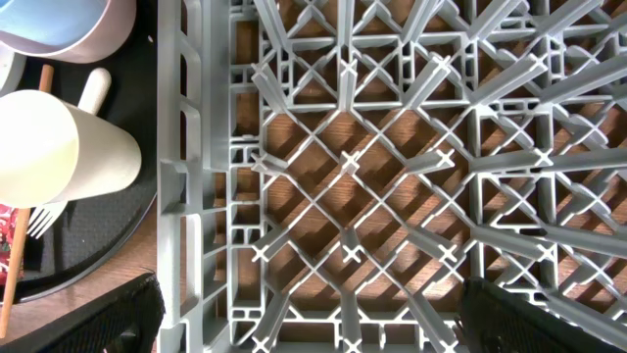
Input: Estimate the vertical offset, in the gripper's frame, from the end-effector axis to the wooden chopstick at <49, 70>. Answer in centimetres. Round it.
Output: up by 4cm
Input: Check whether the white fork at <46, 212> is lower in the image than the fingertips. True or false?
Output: false
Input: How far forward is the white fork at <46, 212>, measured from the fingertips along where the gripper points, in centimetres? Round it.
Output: 18cm
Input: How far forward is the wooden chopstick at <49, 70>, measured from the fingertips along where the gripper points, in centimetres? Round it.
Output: 24cm
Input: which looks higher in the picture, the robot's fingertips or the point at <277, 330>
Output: the robot's fingertips
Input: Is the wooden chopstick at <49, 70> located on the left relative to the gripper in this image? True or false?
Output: true
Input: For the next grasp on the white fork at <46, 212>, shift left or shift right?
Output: left
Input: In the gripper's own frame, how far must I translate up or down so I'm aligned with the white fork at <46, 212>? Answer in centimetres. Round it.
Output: down by 8cm
